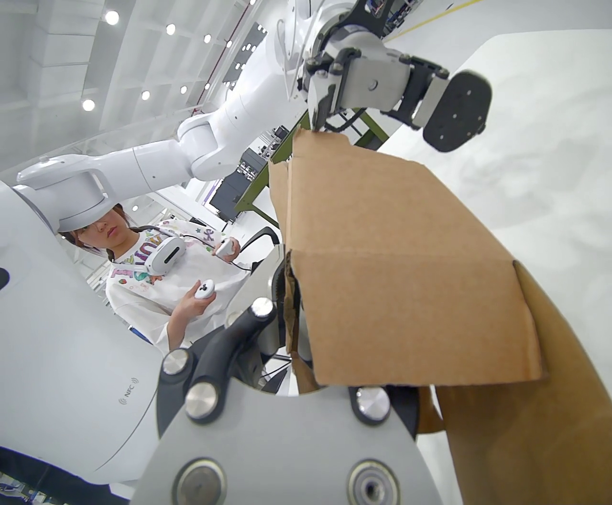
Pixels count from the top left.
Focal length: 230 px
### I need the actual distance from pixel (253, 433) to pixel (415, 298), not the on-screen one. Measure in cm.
5.8 cm

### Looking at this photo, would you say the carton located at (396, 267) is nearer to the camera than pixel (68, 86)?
yes

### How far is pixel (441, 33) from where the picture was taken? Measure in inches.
70.9 in

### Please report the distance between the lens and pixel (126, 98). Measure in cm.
446.1 cm

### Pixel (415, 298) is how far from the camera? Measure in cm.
7.1 cm

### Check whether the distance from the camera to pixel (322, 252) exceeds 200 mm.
no

